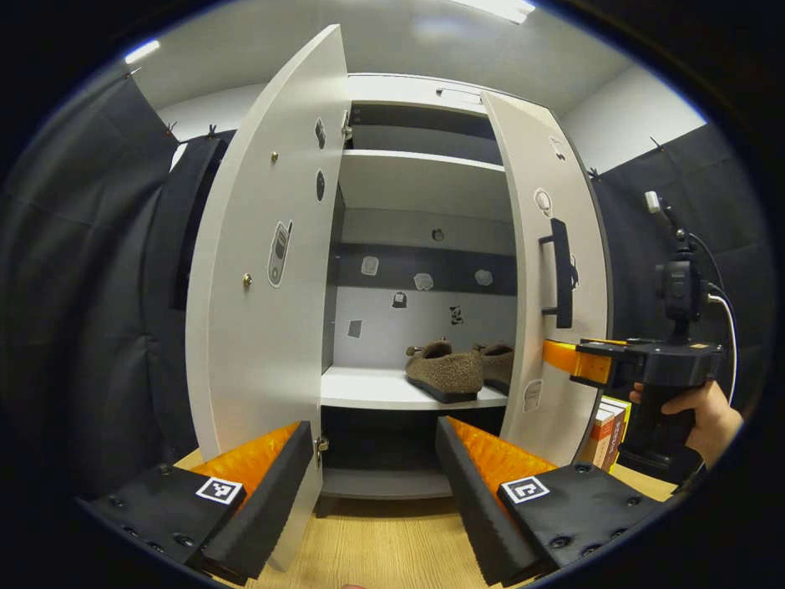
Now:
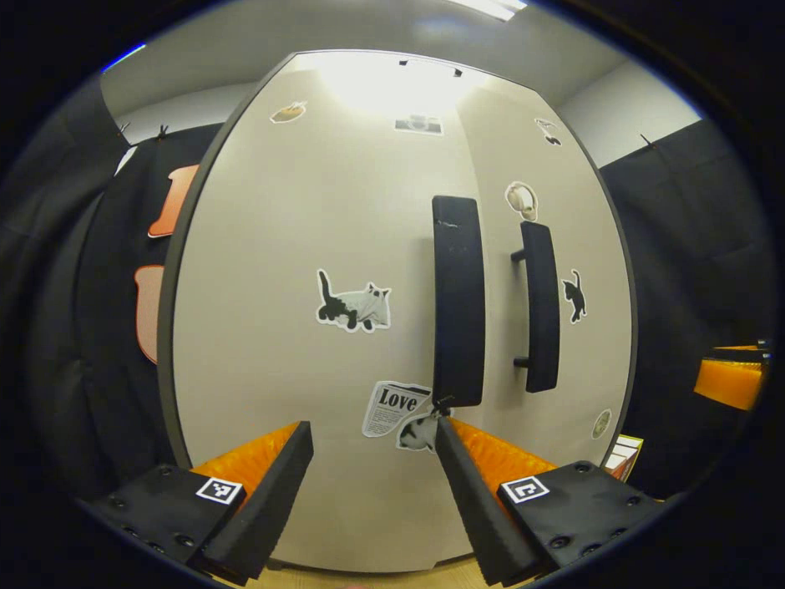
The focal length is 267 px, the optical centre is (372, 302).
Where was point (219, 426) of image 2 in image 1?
[312, 361]
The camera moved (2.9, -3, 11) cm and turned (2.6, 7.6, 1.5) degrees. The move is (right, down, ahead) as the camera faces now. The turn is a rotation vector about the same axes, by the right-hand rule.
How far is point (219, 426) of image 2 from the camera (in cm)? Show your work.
In image 1: (312, 361)
Lens distortion: too large to triangulate
Depth ≈ 19.6 cm
